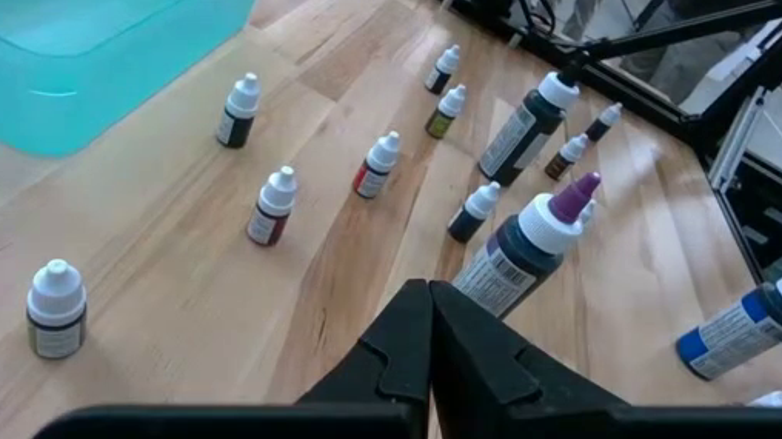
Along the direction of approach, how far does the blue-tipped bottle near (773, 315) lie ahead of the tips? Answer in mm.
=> ~178 mm
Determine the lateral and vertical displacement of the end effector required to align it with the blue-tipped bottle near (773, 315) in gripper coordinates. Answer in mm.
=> Right 233 mm, down 107 mm
